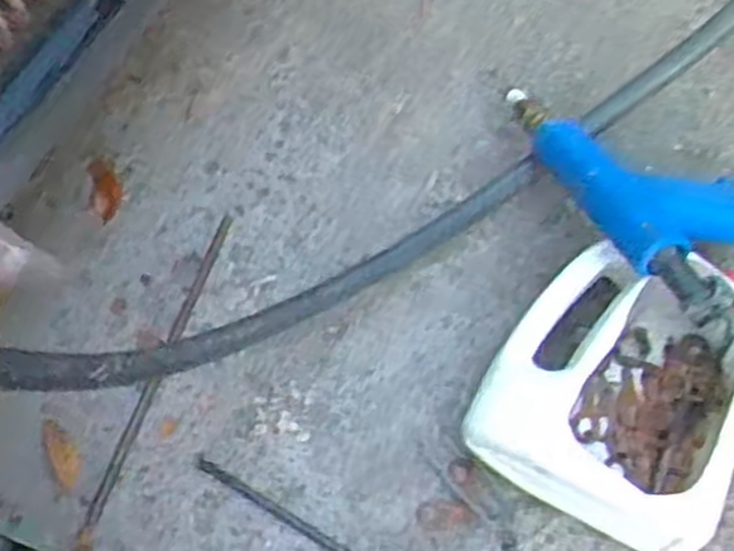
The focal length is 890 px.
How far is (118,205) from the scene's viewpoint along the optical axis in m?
0.808

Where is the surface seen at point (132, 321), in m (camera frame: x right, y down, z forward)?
(-0.200, 0.039, 0.751)

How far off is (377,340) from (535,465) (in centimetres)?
18.0

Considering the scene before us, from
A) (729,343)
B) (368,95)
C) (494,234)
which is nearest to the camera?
(729,343)

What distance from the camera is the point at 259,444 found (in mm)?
699

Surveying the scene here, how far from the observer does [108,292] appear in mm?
762

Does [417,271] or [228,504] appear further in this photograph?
[417,271]

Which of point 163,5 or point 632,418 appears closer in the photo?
point 632,418

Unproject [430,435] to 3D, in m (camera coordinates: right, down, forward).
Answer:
(0.049, 0.125, 0.699)

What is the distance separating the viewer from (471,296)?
76.5 cm

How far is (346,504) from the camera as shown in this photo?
0.677 metres

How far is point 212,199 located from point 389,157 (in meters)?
0.171

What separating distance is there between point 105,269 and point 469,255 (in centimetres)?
31.9

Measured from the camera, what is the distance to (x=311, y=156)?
2.761 feet

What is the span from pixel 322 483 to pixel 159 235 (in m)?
0.269

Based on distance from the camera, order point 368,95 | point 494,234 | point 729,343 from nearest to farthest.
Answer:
point 729,343 → point 494,234 → point 368,95

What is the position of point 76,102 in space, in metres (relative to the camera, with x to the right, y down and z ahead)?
(-0.284, -0.169, 0.859)

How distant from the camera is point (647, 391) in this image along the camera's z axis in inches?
28.22

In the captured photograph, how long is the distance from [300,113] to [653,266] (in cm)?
37.8

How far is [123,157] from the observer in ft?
2.748

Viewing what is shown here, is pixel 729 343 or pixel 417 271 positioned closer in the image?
pixel 729 343

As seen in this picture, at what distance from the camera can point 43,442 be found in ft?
2.276

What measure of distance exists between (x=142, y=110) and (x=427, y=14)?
31.3cm
